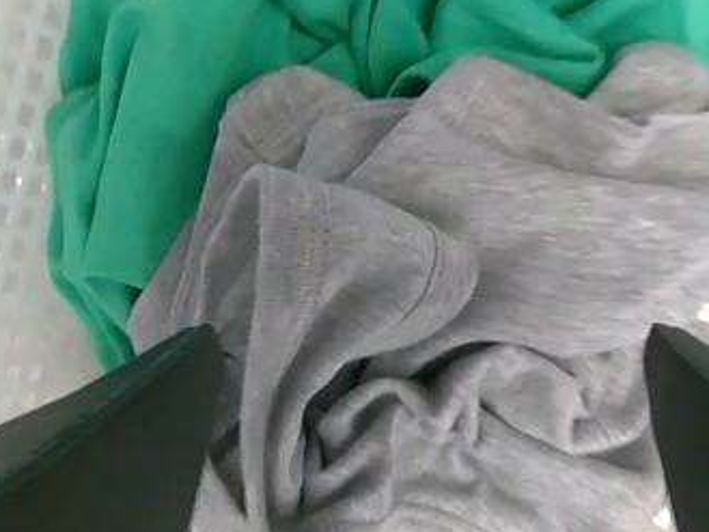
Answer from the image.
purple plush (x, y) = Not visible
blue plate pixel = No blue plate in view
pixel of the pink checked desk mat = Not found
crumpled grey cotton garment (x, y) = <479, 255>
